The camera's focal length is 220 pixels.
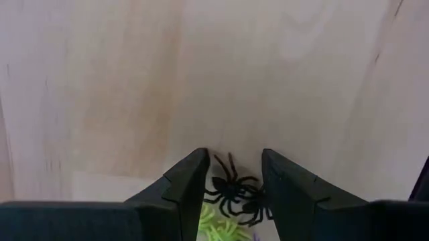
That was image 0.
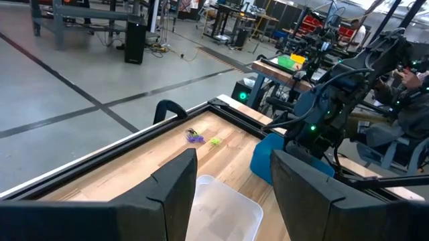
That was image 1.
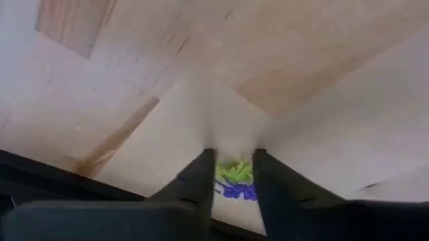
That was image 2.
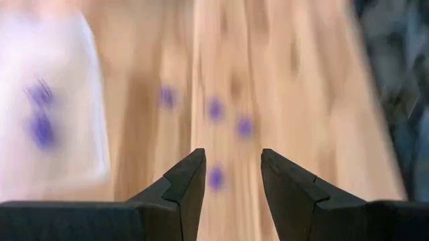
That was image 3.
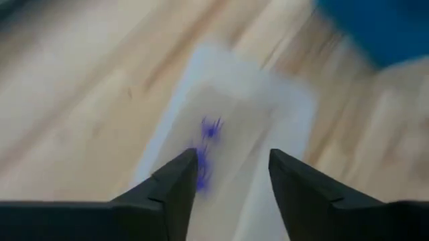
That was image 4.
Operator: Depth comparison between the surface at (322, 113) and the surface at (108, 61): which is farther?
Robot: surface at (322, 113)
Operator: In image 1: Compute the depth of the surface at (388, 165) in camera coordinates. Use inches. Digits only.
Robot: 68.0
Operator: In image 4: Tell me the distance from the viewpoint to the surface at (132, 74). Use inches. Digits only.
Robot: 9.2
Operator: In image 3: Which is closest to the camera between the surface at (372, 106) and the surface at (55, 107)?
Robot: surface at (55, 107)
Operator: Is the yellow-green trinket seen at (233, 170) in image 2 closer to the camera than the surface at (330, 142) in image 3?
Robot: Yes
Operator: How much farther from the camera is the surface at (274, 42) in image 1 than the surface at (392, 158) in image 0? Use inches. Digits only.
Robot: 198.8
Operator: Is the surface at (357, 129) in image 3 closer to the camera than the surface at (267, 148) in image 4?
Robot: No
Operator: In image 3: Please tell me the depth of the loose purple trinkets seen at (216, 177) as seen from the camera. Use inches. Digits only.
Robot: 10.9
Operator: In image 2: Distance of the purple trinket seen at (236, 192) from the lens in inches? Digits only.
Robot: 5.1
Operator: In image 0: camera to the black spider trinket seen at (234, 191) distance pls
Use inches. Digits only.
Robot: 4.4
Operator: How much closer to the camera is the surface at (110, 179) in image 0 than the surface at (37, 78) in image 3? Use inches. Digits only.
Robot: 6.7
